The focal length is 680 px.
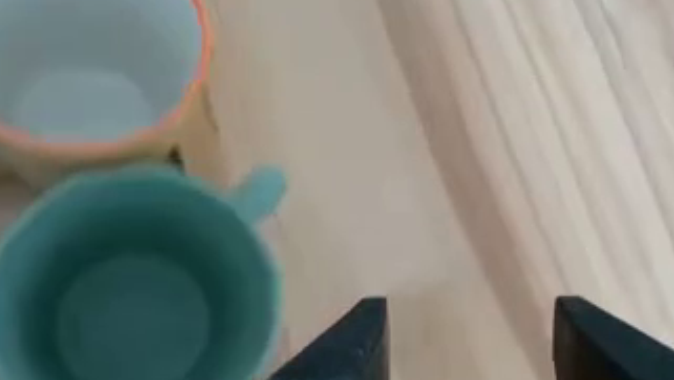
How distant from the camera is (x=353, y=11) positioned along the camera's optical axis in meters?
0.393

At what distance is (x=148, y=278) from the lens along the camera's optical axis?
31.4cm

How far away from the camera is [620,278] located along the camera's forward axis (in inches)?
15.79

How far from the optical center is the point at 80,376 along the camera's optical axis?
297 mm

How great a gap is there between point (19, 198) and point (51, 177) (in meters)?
0.069

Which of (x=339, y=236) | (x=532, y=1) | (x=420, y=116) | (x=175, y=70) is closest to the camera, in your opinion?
(x=175, y=70)

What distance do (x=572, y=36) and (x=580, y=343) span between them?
15.35 inches

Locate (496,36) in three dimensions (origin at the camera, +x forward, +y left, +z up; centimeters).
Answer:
(41.9, -10.0, 9.5)

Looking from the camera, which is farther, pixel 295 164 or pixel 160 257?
pixel 295 164

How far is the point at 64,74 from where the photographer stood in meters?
0.318

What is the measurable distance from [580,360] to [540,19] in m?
0.382

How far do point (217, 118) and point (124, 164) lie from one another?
0.110 m

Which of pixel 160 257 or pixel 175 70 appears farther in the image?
pixel 160 257

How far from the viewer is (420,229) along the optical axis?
0.370 m

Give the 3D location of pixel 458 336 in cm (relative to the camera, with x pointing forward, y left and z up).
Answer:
(36.0, -6.6, -7.9)

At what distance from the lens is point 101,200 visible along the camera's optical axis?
0.794ft

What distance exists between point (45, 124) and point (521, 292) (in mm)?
256

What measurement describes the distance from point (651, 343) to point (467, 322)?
28.8 centimetres

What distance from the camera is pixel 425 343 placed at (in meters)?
0.354

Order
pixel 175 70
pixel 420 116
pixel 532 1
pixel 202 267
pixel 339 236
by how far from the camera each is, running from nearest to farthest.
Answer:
pixel 175 70
pixel 202 267
pixel 339 236
pixel 420 116
pixel 532 1

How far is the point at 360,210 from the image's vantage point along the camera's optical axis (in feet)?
1.191

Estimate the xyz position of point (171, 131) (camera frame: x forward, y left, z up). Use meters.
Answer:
(0.241, 0.055, 0.020)
